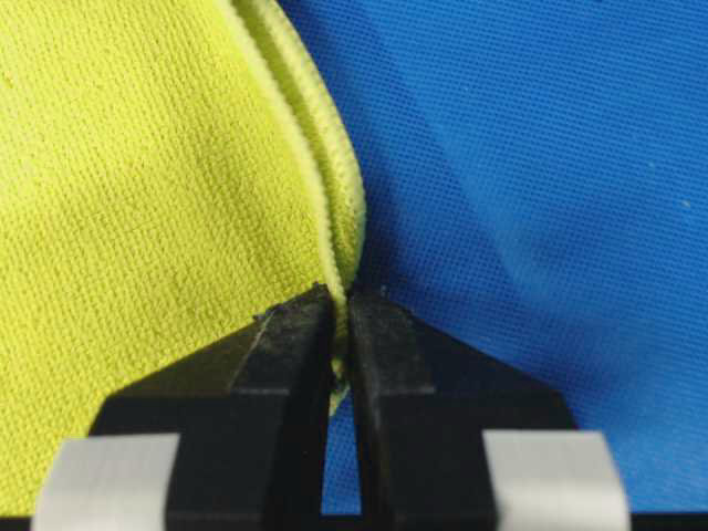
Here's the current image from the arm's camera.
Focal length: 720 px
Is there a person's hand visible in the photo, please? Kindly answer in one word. No
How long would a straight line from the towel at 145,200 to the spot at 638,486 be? 126 mm.
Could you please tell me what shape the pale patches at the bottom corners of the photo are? Roughly four-sided blocks
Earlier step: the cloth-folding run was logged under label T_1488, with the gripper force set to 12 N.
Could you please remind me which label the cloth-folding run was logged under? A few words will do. T_1488
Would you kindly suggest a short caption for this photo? Gripper pinching a yellow cloth's edge
